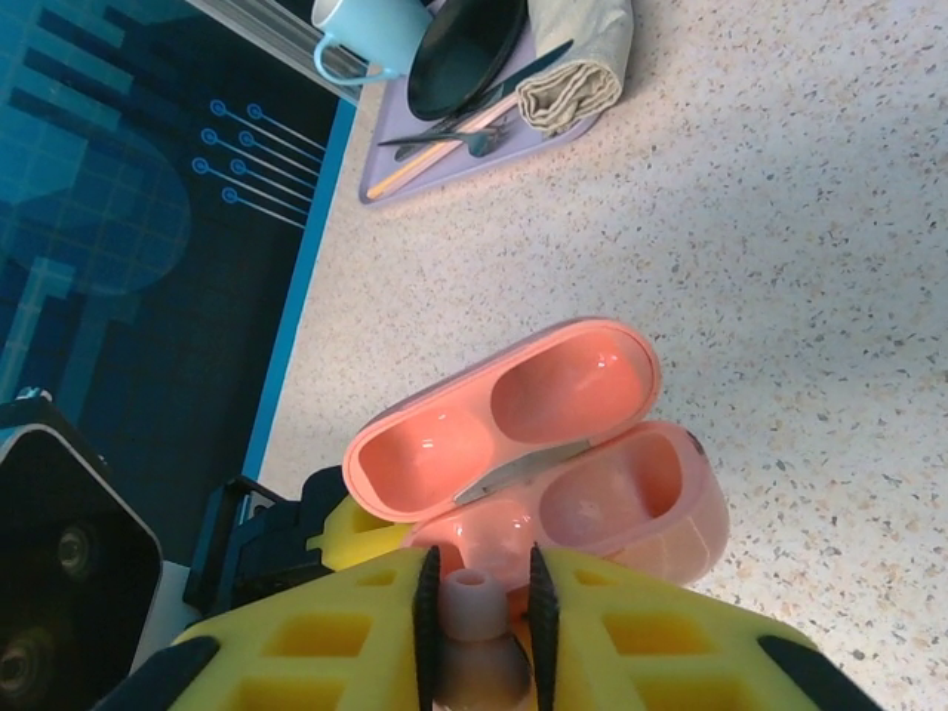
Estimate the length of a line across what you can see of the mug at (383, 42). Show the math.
Actual span: about 9.7 cm
Opposite edges: (319, 42), (419, 42)
Span in pixels = 419 - 319 = 100 px
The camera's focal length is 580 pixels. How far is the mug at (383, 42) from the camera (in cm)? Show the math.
Distance from the camera = focal length * actual span / span in pixels = 580 * 9.7 / 100 = 56.3 cm
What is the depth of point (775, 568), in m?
0.24
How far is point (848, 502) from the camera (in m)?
0.23
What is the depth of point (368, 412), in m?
0.50
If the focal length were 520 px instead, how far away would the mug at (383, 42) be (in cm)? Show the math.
Distance from the camera = focal length * actual span / span in pixels = 520 * 9.7 / 100 = 50.4 cm
